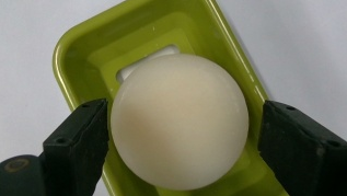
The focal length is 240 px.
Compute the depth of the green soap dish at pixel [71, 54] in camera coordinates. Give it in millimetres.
122 mm.
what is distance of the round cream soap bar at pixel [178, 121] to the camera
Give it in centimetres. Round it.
10 cm.
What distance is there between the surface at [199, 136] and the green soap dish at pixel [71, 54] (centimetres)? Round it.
8 cm.
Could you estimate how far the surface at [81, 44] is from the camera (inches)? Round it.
5 in.
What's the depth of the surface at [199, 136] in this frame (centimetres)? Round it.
10 cm.
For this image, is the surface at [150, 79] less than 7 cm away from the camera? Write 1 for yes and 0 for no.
0
